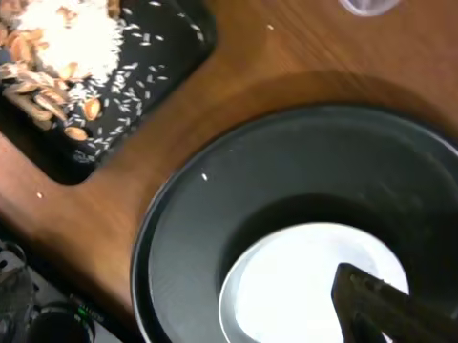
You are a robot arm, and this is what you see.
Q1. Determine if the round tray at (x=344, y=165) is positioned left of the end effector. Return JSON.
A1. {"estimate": false}

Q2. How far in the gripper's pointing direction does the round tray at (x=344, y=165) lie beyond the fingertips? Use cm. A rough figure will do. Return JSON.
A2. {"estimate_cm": 20}

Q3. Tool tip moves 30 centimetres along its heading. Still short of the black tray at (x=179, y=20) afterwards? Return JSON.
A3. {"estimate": false}

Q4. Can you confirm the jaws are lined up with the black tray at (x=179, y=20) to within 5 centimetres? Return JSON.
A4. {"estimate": false}

